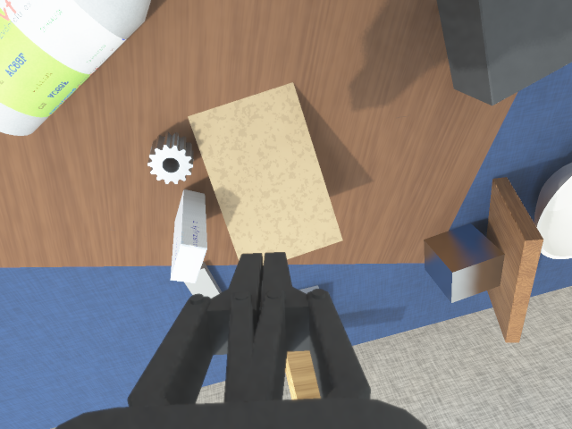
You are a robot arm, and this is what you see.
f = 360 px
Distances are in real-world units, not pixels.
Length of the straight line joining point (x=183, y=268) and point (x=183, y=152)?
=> 7cm
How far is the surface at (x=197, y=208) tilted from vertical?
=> 0°
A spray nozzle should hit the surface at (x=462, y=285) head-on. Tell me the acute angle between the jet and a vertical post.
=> 0°
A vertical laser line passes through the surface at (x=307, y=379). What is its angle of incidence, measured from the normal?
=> 90°
